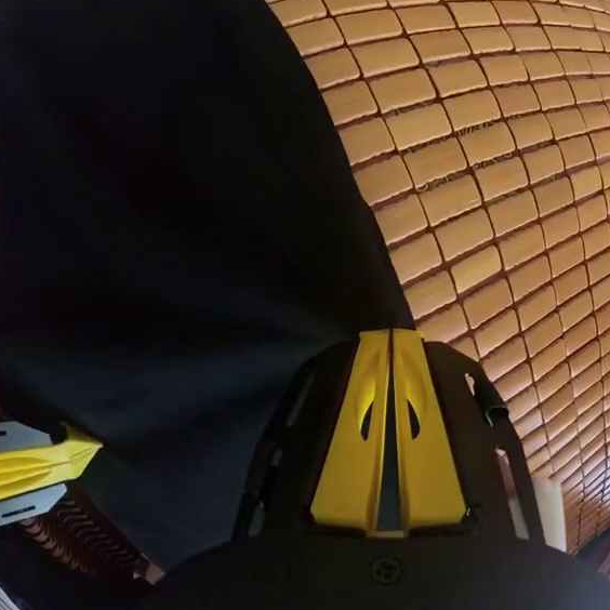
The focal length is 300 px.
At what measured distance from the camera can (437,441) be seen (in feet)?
0.215

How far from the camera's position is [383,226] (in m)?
0.179

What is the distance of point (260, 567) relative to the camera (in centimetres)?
4.4

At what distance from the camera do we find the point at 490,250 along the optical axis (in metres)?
0.178

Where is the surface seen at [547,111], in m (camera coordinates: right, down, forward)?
(0.173, -0.158, 0.156)

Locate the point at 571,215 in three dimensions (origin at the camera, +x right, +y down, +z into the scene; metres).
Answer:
(0.201, -0.077, 0.169)

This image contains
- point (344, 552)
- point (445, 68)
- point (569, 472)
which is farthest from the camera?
point (569, 472)

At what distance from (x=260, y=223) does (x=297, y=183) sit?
32 millimetres

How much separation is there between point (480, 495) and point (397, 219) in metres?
0.161

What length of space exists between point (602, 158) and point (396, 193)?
201 mm

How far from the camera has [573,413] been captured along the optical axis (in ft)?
0.649

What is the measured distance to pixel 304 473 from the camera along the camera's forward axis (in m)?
0.066

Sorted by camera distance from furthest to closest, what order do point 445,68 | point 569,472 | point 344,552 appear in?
point 569,472 → point 445,68 → point 344,552

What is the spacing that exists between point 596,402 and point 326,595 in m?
0.331

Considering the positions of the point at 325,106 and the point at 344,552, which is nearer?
the point at 344,552

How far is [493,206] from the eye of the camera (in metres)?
0.172

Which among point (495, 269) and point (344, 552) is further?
point (495, 269)

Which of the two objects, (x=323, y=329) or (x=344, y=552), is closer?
(x=344, y=552)

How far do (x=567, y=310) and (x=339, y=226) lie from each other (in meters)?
0.196

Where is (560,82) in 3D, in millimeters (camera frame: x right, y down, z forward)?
(189, -193, 148)

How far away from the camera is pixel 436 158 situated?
0.169 m

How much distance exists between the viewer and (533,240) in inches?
6.88

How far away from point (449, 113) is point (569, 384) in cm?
25.0
